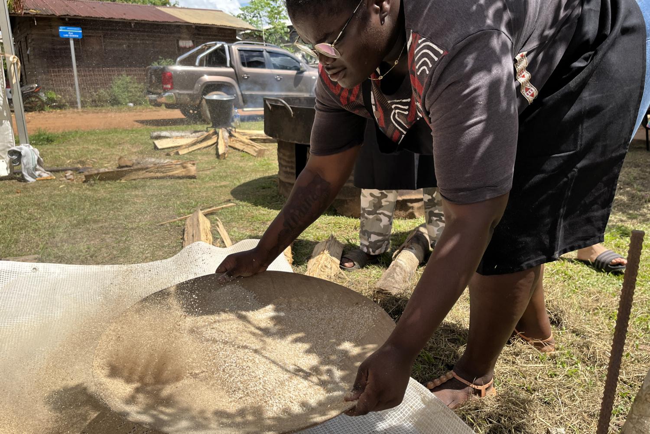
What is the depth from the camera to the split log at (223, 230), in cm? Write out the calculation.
Edges: (216, 217), (230, 246)
Actual span parallel to the image plane ~ 24.7 cm
Span in the image = sqrt((230 - 216)**2 + (246 - 217)**2) = 32 px
Focal length ~ 500 px
Depth = focal length * actual span / span in the image = 500 * 24.7 / 32 = 385.9 cm
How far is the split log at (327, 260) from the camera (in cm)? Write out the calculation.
Edges: (332, 235), (321, 278)
Actual span parallel to the image plane ~ 29.4 cm
Span in the image = sqrt((332 - 321)**2 + (278 - 235)**2) = 44 px
Depth = focal length * actual span / span in the image = 500 * 29.4 / 44 = 334.1 cm
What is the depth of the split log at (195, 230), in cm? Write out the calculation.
Edges: (199, 209), (184, 247)
Actual span parallel to the image plane ~ 30.9 cm
Span in the image = sqrt((199 - 184)**2 + (247 - 209)**2) = 41 px
Depth = focal length * actual span / span in the image = 500 * 30.9 / 41 = 376.8 cm
